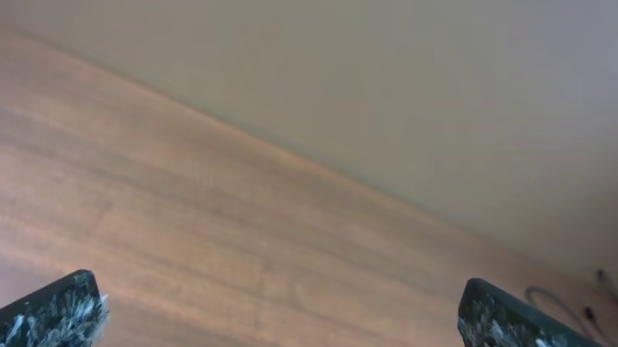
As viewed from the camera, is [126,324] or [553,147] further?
[553,147]

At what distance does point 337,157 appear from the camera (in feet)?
2.205

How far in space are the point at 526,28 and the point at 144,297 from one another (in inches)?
24.93

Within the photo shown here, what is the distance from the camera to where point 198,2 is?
533 mm

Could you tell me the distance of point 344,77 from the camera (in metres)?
0.605

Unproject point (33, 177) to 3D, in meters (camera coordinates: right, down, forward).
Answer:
(-0.252, 0.004, 0.328)

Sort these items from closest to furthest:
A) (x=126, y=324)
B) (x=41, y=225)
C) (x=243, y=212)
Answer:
(x=126, y=324) < (x=41, y=225) < (x=243, y=212)

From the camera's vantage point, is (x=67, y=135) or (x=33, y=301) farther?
(x=67, y=135)

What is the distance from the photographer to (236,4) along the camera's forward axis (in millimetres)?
539

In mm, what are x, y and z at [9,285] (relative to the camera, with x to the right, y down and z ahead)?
(-205, 77, 247)

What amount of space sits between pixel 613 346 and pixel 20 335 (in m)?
0.852

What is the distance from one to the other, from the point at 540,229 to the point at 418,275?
398 millimetres

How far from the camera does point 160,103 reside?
0.560 m

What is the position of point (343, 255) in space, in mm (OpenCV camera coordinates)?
(42, 102, 479)

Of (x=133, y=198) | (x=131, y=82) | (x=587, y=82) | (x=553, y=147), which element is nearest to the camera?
(x=133, y=198)

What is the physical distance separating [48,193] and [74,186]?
24mm

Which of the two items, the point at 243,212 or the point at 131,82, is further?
the point at 131,82

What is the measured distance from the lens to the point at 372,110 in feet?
2.082

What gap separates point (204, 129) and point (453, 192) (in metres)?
0.466

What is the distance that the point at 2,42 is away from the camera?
1.561 ft

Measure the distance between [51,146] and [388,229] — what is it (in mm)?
461

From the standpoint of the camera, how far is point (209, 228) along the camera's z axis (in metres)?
0.393

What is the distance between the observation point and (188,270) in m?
0.337
